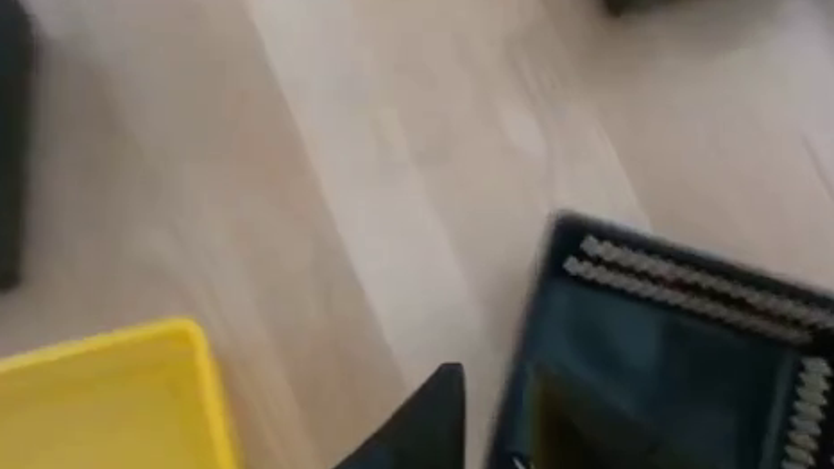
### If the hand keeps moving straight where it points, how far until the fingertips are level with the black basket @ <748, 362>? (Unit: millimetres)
Estimated 147 mm.

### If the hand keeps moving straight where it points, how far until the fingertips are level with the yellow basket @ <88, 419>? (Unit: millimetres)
Estimated 116 mm.

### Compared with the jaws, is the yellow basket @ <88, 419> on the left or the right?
I'd say left.

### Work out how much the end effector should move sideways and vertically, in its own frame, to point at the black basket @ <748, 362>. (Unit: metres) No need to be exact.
The in-plane displacement from the gripper axis to the black basket @ <748, 362> amounts to 0.13 m right and 0.07 m down.

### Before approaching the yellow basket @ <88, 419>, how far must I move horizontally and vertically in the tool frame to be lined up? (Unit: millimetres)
In the gripper frame, pointing the fingers straight at the yellow basket @ <88, 419> calls for a shift of 163 mm left and 86 mm down.

